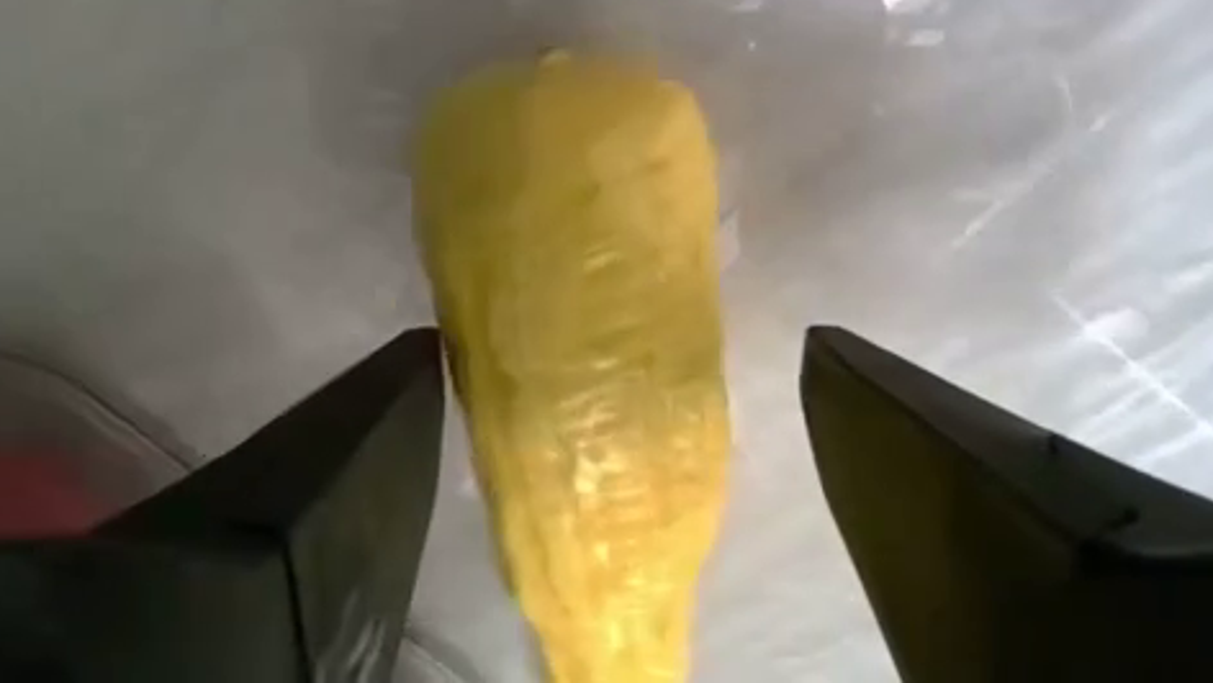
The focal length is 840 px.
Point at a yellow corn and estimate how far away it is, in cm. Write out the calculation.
Position in the image: (574, 353)
Edges: (454, 372), (724, 361)
Size in pixels = sqrt((724 - 454)^2 + (372 - 361)^2) = 270 px
True size ≈ 3.2 cm
Depth = focal length * true size / size in pixels = 840 * 3.2 / 270 = 10.0 cm
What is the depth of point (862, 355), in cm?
9.4
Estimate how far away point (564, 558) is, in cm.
9.8
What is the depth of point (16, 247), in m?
0.13
